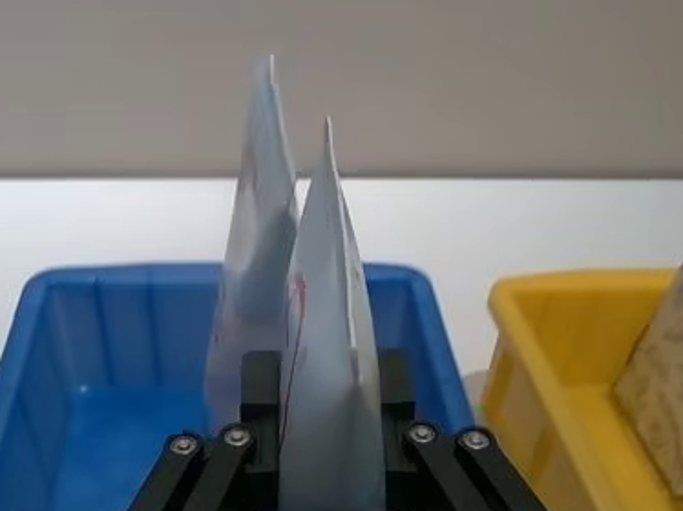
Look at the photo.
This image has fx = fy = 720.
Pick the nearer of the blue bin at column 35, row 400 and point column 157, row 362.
the blue bin at column 35, row 400
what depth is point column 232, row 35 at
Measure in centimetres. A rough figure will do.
about 45 centimetres
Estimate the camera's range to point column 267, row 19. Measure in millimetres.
about 450 millimetres
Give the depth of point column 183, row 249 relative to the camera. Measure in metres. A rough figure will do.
about 0.47 metres
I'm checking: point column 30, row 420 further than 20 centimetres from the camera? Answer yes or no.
yes
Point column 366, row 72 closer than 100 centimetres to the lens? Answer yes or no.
yes
